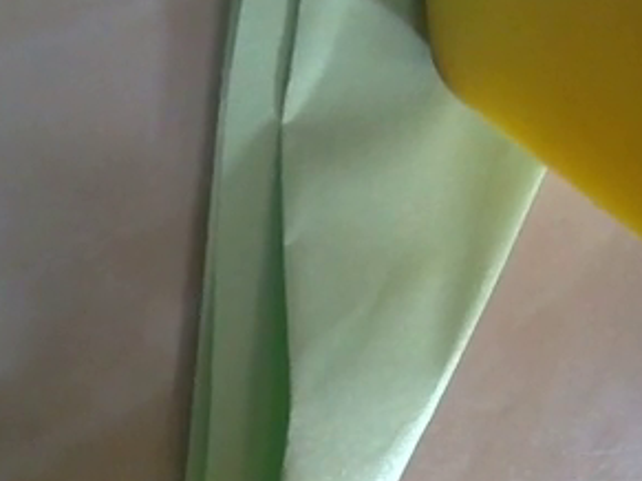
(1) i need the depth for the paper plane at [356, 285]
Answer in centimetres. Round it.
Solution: Close to 8 centimetres.
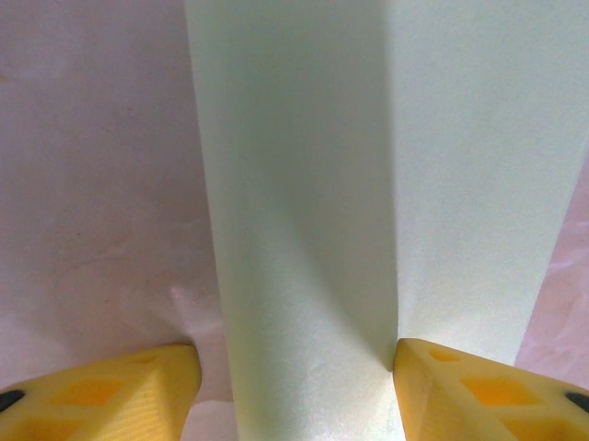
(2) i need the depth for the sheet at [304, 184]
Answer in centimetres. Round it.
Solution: Close to 7 centimetres.
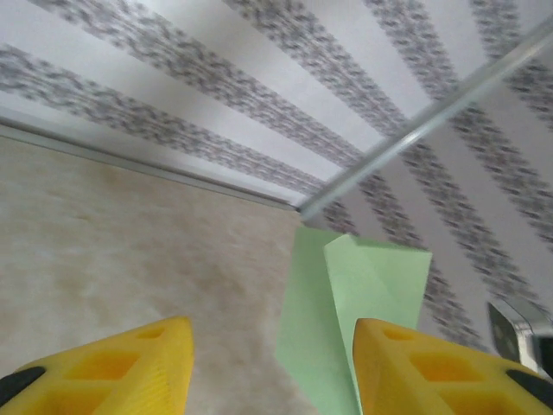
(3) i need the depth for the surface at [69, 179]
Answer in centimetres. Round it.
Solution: Close to 49 centimetres.
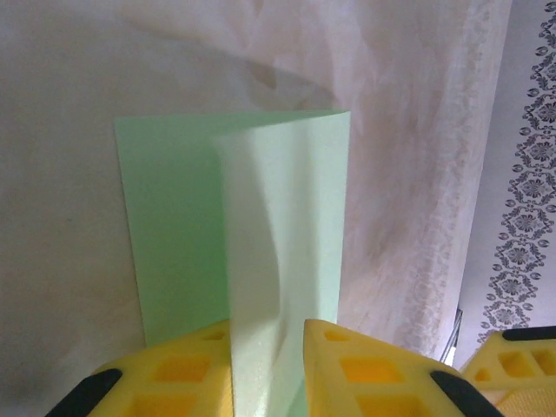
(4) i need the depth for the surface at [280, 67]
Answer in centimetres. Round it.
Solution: Close to 11 centimetres.
